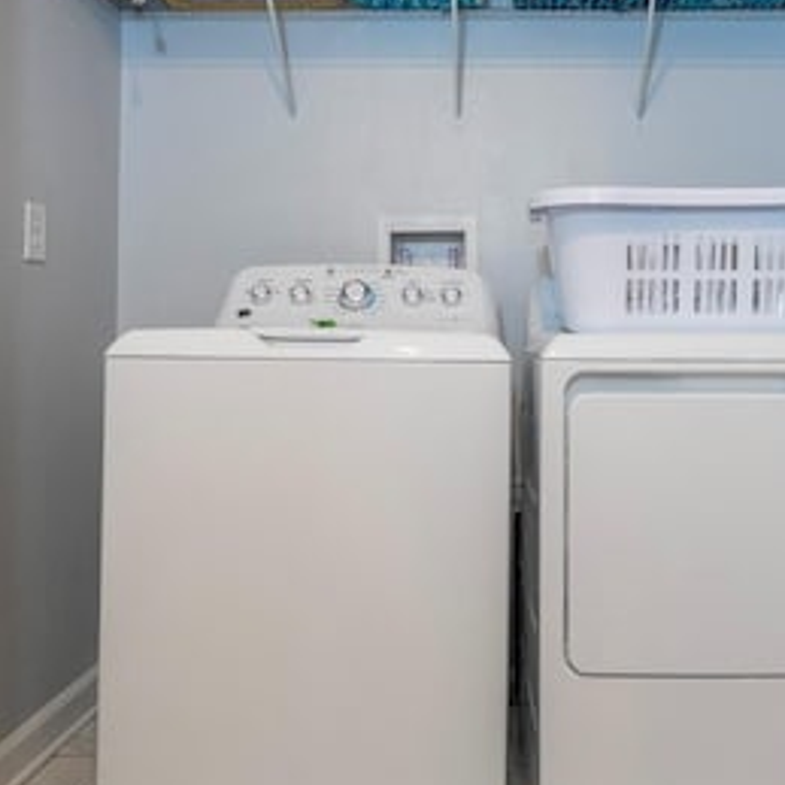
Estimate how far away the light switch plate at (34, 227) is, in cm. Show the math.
Edges: (35, 200), (34, 263)
Actual size ≈ 13.0 cm
Size in pixels = √((35 − 34)² + (263 − 200)²) = 63 px
Focal length ≈ 910 px
Depth = focal length × actual size / size in pixels = 910 × 13.0 / 63 = 187.8 cm
